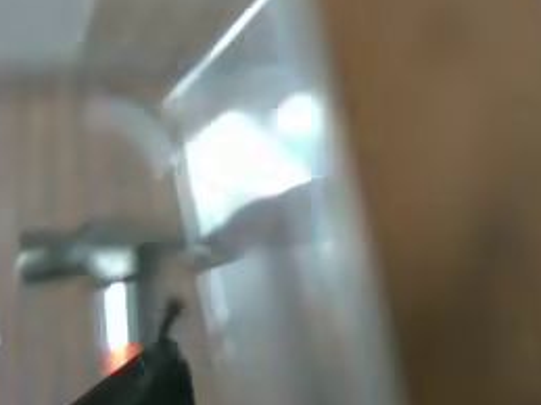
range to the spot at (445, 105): 33.5 cm.
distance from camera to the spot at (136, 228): 27.3 cm.
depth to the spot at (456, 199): 32.9 cm.
